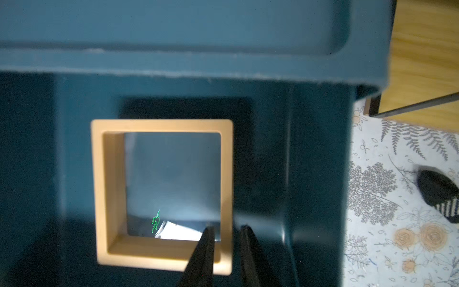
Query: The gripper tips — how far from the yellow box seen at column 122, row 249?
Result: 7.0 centimeters
